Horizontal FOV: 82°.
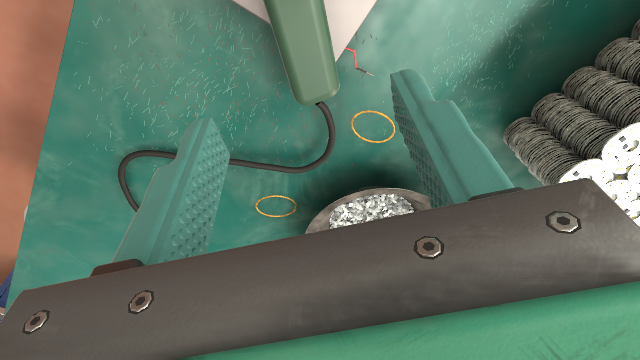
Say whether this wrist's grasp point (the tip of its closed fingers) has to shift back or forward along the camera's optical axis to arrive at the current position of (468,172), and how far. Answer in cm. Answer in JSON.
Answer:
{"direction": "back", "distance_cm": 6.2}

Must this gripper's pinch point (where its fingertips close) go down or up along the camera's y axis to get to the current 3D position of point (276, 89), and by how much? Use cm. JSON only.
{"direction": "up", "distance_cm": 5.3}

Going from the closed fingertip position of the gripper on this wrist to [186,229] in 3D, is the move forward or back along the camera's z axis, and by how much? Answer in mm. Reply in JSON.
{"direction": "back", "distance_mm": 42}

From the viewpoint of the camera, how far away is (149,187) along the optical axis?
118 millimetres

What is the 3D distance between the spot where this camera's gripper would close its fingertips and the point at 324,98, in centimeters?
12.9

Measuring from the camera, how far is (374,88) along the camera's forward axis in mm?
326

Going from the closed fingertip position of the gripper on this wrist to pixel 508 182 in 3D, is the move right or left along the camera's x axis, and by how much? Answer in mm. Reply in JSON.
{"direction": "right", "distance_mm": 49}

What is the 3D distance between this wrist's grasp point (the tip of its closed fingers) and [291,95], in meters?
0.18

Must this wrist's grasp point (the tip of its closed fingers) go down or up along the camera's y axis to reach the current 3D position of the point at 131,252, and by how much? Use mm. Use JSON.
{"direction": "down", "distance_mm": 44}

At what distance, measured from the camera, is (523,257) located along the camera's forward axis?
5.5 centimetres

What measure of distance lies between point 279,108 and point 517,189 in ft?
0.90

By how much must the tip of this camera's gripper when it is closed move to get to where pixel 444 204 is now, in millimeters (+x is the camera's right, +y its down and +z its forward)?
(37, 32, -59)

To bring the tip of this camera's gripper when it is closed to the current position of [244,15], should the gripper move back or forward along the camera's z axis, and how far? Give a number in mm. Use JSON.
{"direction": "forward", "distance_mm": 133}

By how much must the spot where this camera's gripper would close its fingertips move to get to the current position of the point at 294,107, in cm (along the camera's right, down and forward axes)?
(-1.7, -4.0, 18.4)

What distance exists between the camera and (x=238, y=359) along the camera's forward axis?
0.05 meters

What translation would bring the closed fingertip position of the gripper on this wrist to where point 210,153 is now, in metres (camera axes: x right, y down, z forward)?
(-0.034, 0.016, -0.013)

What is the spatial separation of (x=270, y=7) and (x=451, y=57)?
0.16m

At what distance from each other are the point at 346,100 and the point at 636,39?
24.1 centimetres

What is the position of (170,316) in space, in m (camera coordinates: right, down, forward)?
(-0.025, 0.023, 0.061)

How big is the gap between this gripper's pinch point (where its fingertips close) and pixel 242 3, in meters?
0.16
